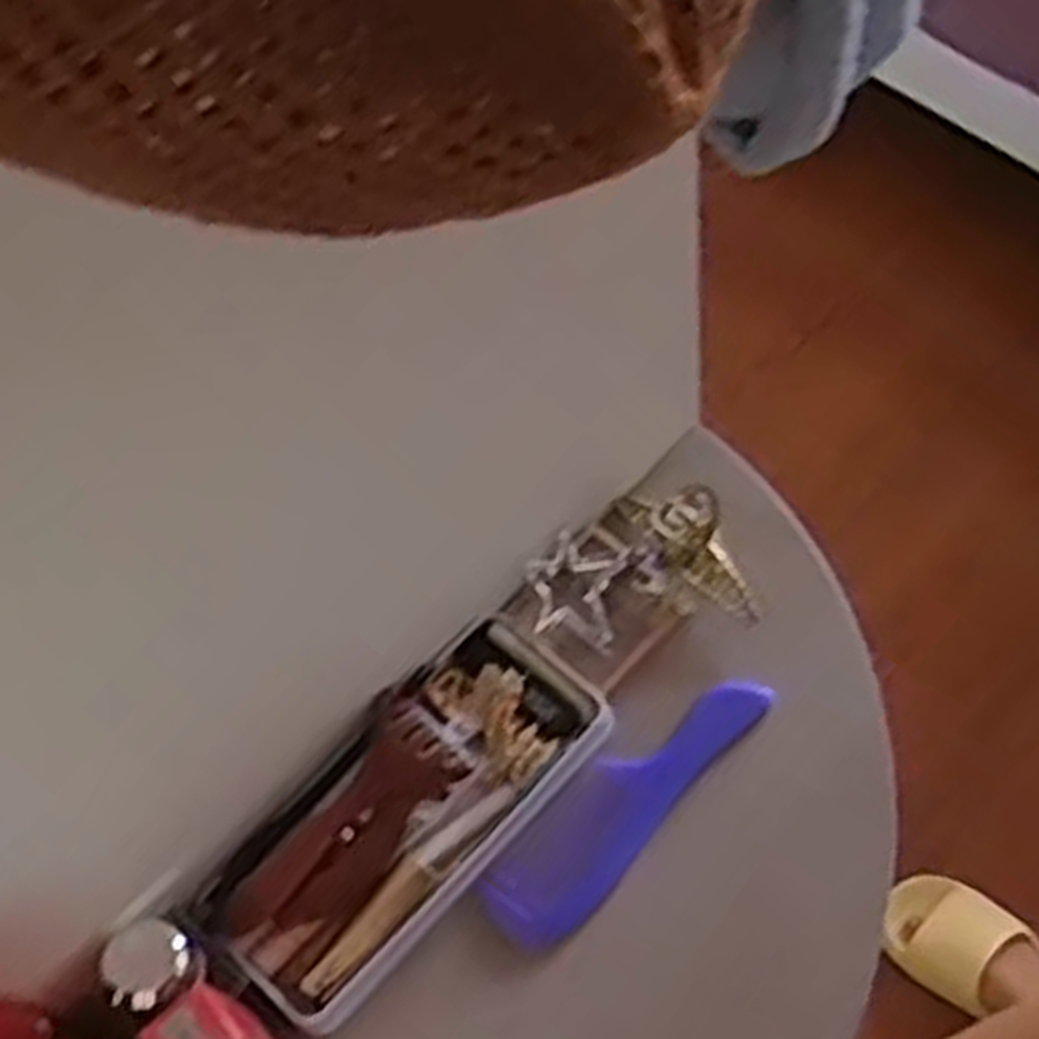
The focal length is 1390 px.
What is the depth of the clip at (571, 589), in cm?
78.3
